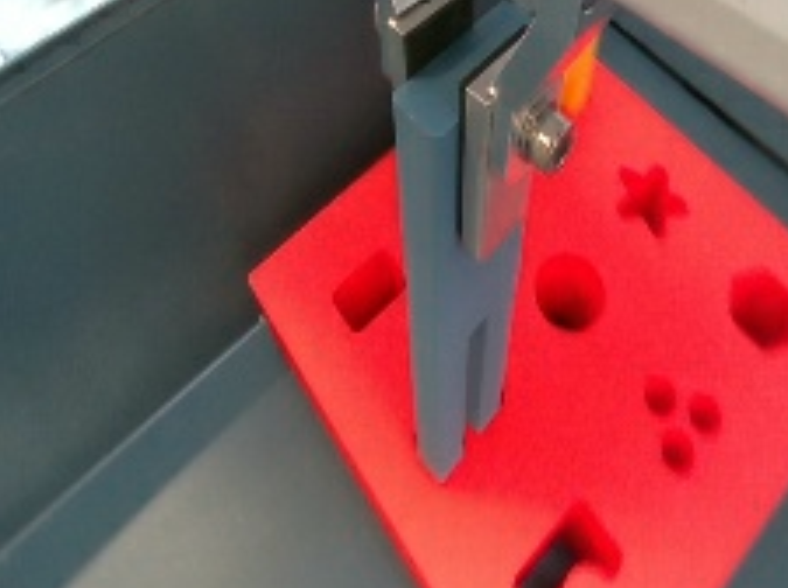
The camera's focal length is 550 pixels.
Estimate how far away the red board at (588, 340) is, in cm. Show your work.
Real span ~ 22.8 cm
Opposite edges: (399, 547), (733, 183)
Span in the image = sqrt((733 - 399)**2 + (547 - 183)**2) = 494 px
Distance = focal length * real span / span in the image = 550 * 22.8 / 494 = 25.4 cm
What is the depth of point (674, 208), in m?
0.300
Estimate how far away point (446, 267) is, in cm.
16.3
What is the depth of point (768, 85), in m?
0.064
